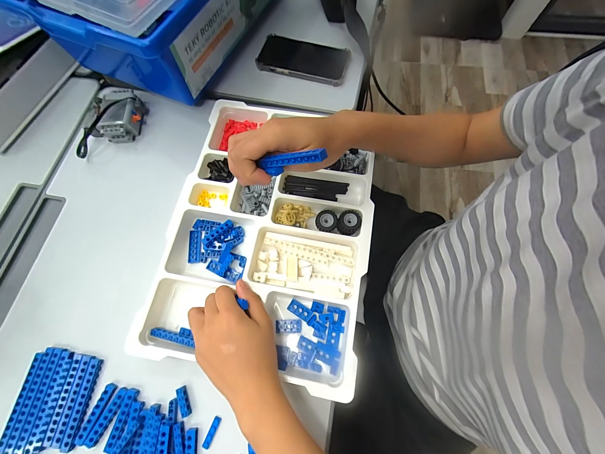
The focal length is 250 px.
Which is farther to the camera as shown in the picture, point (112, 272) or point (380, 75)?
point (380, 75)

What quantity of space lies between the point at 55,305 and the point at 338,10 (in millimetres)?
727

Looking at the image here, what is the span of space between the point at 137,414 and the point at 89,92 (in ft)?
1.78

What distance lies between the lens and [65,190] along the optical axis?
40.2 cm

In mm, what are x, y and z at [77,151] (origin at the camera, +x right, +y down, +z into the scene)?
(-356, -120, 402)

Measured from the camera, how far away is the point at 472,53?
3.984 feet

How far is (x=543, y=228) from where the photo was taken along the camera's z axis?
0.734 ft

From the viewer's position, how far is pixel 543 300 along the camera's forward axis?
213 mm

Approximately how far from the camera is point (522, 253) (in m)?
0.24

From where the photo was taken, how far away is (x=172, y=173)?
417mm

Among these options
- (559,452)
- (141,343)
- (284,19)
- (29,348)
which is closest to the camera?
(559,452)

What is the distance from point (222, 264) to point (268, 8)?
51.4cm

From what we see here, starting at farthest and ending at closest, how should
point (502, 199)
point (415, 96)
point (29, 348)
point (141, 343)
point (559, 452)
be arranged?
point (415, 96)
point (29, 348)
point (141, 343)
point (502, 199)
point (559, 452)

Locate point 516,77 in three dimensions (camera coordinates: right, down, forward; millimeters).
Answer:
(1038, -727, 1235)

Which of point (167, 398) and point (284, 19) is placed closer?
point (167, 398)

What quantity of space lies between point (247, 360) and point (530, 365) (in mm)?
248

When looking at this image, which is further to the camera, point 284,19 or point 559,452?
point 284,19

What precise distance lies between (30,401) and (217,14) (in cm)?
57.9

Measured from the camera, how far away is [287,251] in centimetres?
35.2

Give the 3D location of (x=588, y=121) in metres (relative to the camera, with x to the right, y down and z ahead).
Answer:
(0.243, -0.090, 0.216)

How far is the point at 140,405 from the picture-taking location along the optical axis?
30.3 centimetres

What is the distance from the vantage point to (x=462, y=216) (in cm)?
33.2

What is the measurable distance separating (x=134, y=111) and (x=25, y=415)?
1.414 ft
